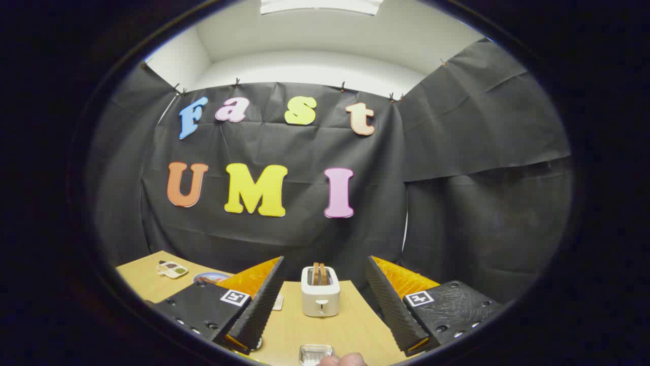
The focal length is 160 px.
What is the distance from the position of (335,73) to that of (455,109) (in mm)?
1031

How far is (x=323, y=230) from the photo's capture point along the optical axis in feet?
2.735

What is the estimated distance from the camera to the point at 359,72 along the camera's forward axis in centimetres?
113.6

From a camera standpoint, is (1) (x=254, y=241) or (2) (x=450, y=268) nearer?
(2) (x=450, y=268)

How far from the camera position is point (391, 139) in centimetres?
100.2

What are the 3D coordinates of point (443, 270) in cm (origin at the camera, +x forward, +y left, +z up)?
(53.1, -54.2, -46.1)

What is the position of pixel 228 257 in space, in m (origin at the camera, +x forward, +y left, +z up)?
(0.675, 0.551, -0.447)

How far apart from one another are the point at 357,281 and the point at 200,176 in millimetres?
1168

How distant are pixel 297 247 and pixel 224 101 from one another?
119.5 cm

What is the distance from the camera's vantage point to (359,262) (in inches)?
32.77

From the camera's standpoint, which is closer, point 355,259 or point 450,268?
point 450,268

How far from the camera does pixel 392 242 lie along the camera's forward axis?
0.854m

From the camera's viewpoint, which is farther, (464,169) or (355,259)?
(355,259)

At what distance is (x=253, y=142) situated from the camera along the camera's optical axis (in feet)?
2.803

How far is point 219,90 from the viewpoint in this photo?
2.609ft

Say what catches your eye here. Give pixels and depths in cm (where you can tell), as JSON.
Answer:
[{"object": "little card", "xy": [171, 269]}, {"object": "wooden tabletop", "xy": [350, 325]}, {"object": "white toaster", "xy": [321, 292], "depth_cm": 37.3}]

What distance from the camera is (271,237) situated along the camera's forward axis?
30.17 inches

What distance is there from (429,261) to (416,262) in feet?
0.317
